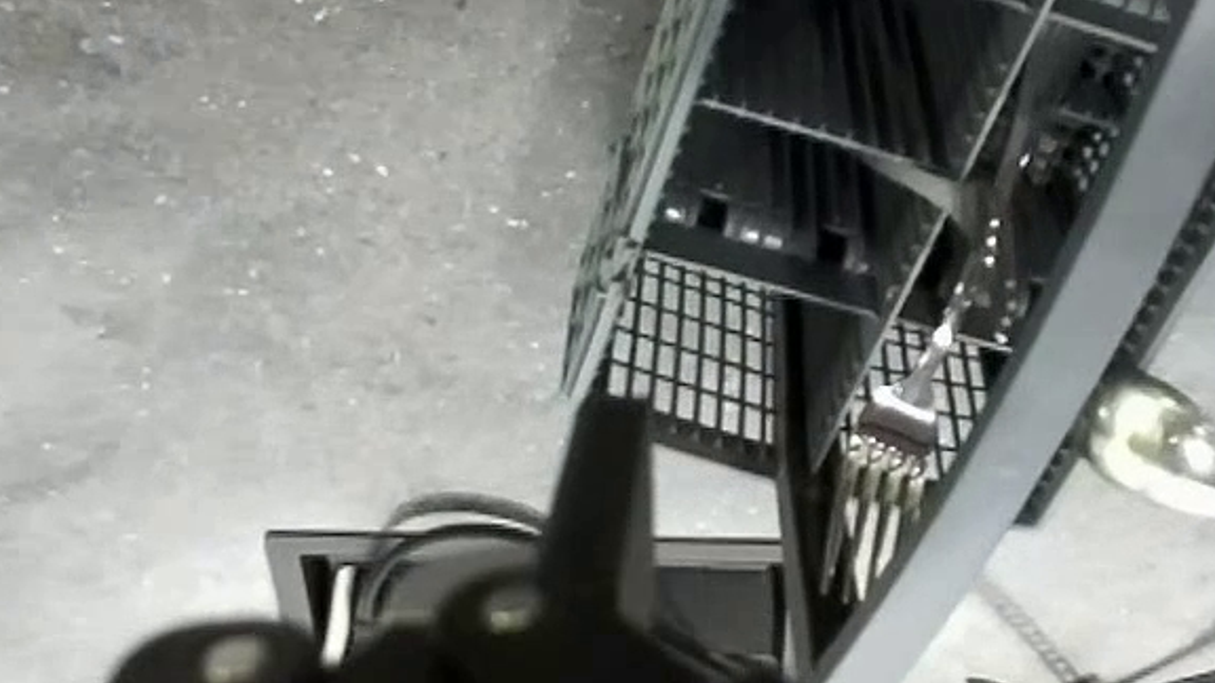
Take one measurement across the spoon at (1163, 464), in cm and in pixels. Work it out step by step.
Real size ≈ 3.0 cm
Edge pixels: (1146, 498), (1194, 404)
Size in pixels = √((1194 - 1146)² + (498 - 404)²) = 106 px
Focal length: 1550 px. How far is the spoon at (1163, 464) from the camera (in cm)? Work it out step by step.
Distance = focal length × real size / size in pixels = 1550 × 3.0 / 106 = 43.9 cm
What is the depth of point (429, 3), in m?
0.491
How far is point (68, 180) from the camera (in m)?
0.528
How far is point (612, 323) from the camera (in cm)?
41.2
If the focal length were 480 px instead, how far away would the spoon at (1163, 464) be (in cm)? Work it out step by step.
Distance = focal length × real size / size in pixels = 480 × 3.0 / 106 = 13.6 cm
